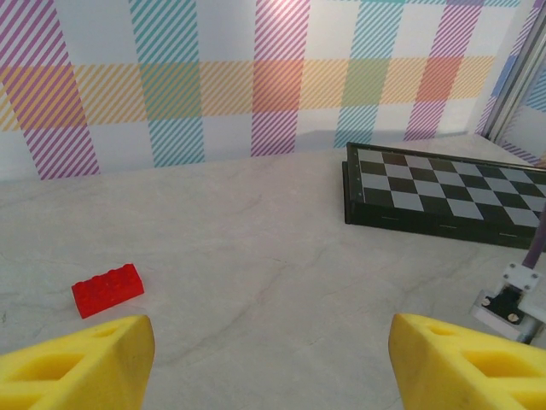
Tell me whether the red block seen at x=105, y=290 is left or right of the end effector.
Answer:
Left!
how far do the fingers have to go forward to get to the red block seen at x=105, y=290
A rough figure will do.
Answer:
Estimated 20 centimeters.
